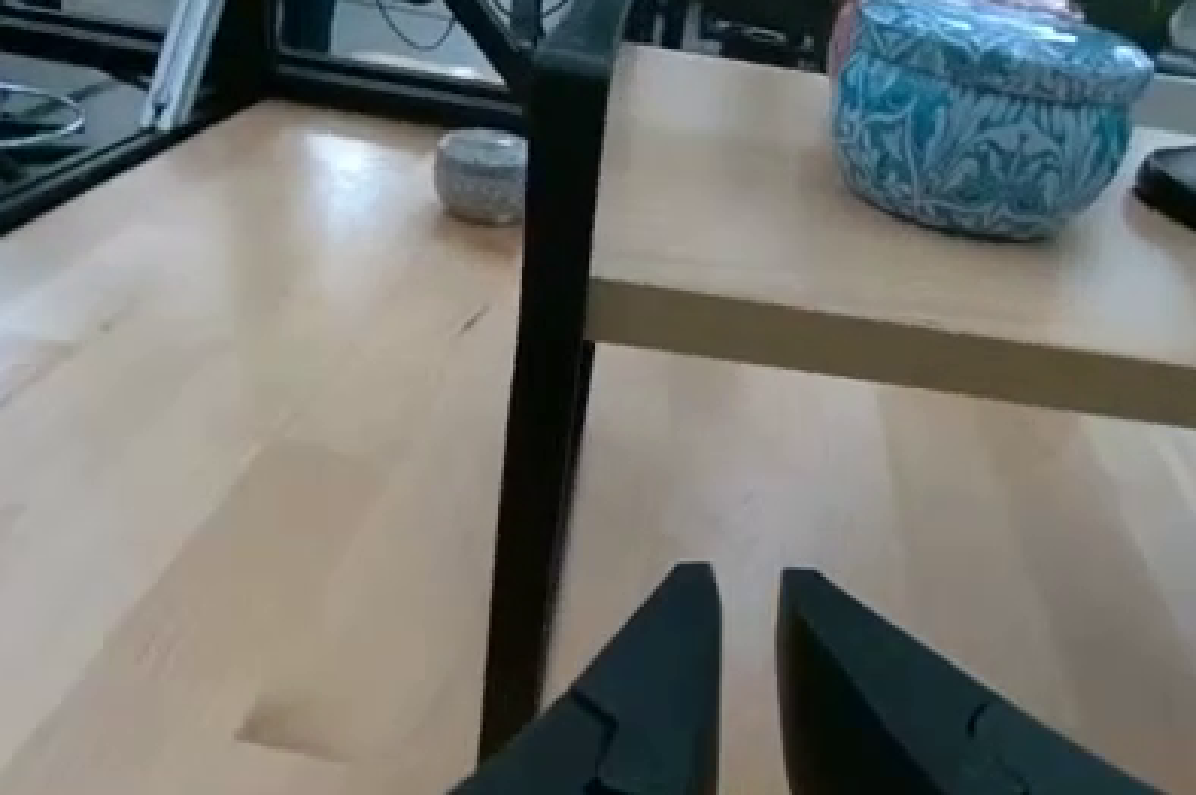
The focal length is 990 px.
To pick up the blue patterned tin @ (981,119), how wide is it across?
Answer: I'd put it at 6.0 centimetres.
